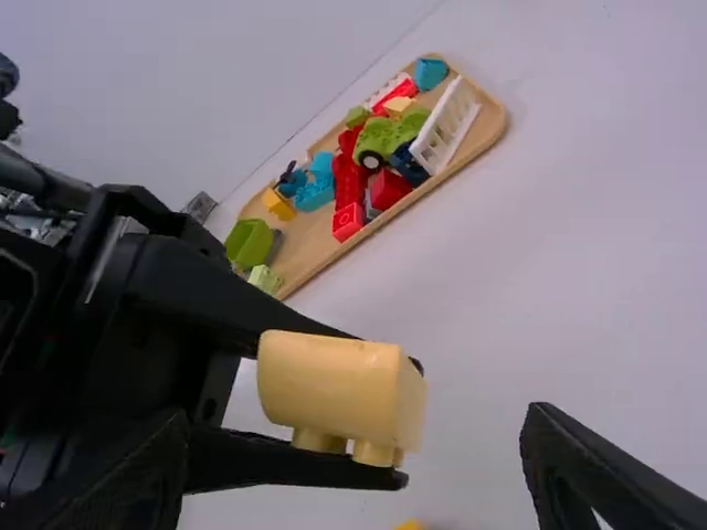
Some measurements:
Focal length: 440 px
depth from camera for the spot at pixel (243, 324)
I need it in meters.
0.113 m.
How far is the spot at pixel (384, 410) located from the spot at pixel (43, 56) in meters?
0.793 m.
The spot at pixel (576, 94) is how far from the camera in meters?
0.380 m.
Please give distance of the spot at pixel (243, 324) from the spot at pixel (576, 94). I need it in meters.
0.388 m.
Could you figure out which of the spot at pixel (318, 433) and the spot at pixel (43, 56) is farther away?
The spot at pixel (43, 56).
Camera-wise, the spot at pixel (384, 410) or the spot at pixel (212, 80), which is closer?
The spot at pixel (384, 410).
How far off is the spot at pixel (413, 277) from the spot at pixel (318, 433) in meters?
0.288 m.
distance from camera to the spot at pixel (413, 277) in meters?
0.381 m.
